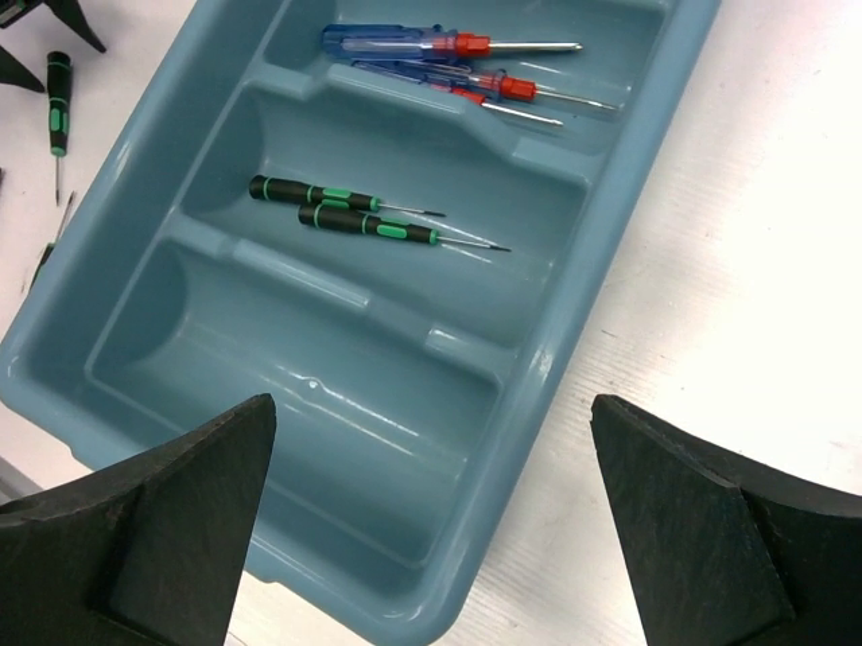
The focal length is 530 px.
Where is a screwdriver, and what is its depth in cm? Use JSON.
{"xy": [345, 221], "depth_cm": 35.4}
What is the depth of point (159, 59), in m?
0.453
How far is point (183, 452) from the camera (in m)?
0.101
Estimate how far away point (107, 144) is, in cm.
44.2
